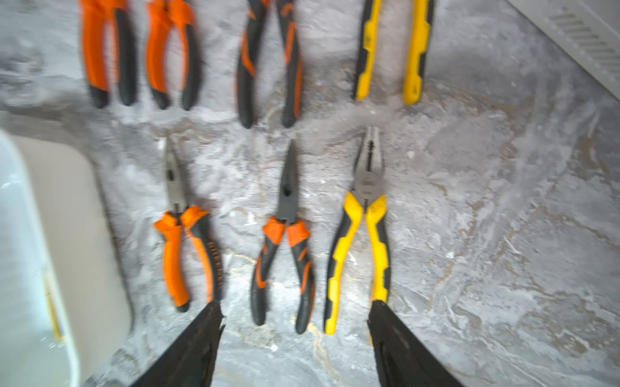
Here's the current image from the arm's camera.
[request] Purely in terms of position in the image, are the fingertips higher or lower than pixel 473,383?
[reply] The fingertips are higher in the image.
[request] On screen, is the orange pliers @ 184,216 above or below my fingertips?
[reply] In the image, the orange pliers @ 184,216 is above the fingertips.
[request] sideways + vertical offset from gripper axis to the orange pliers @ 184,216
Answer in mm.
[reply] The gripper should go 110 mm left and 24 mm down.
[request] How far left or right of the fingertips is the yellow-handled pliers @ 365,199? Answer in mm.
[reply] Best guess: 54 mm right.
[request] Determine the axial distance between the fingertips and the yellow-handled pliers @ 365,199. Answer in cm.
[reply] Around 9.8 cm forward.
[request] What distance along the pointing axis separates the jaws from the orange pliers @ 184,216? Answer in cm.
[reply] 11.0 cm ahead.
